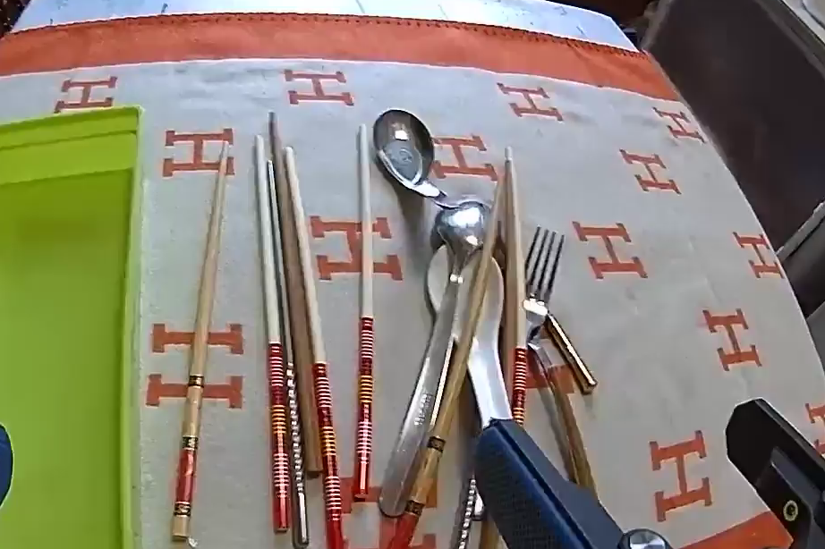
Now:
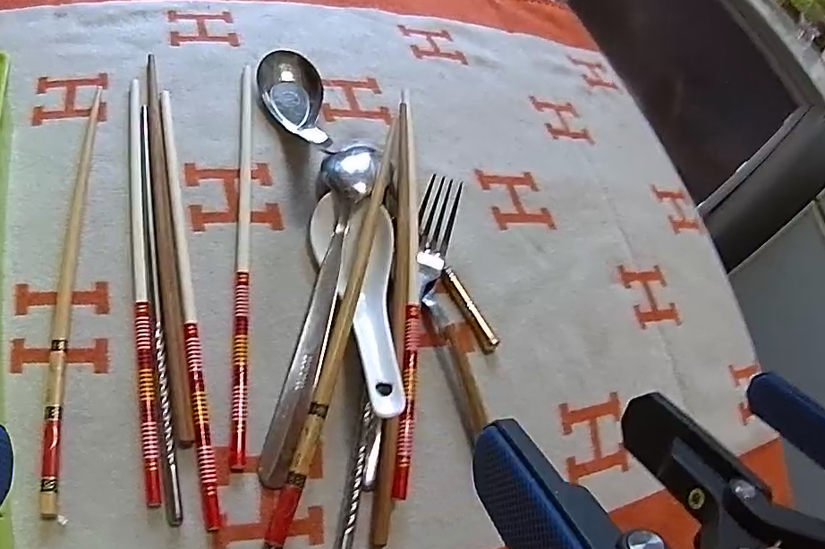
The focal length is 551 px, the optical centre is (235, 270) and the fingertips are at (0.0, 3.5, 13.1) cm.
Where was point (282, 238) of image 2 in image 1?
[402, 287]
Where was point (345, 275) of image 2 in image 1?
[460, 321]
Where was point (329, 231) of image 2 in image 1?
[445, 280]
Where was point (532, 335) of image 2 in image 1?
[627, 377]
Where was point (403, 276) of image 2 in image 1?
[512, 322]
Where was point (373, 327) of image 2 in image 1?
[486, 369]
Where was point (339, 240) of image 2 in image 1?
[454, 288]
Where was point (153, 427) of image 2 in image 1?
[284, 458]
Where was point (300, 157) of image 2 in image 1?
[415, 211]
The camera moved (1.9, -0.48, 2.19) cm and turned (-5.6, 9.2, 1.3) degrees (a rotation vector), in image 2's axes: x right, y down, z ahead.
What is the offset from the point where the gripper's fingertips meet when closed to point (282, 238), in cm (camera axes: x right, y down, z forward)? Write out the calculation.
Same point in image 1: (402, 287)
Lens distortion: too large to triangulate
Estimated depth ≈ 27.5 cm
Right of the camera = (x - centre x) × depth / focal length = (282 - 235) × 27.5 / 551 = 2.3 cm
Down from the camera = (y - centre y) × depth / focal length = (238 - 270) × 27.5 / 551 = -1.6 cm
Offset = (right, down, depth) - fingertips = (2.3, -1.6, 27.5) - (0.0, 3.5, 13.1) = (2.3, -5.1, 14.4) cm
Would the fingertips close on that exact spot? no
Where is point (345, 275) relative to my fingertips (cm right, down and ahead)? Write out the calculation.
Same point in image 1: (460, 321)
Lens distortion: too large to triangulate
Estimated depth ≈ 25.4 cm
Right of the camera = (x - centre x) × depth / focal length = (345 - 235) × 25.4 / 551 = 5.1 cm
Down from the camera = (y - centre y) × depth / focal length = (275 - 270) × 25.4 / 551 = 0.2 cm
Offset = (right, down, depth) - fingertips = (5.1, 0.2, 25.4) - (0.0, 3.5, 13.1) = (5.1, -3.3, 12.3) cm
Would the fingertips close on that exact spot? no
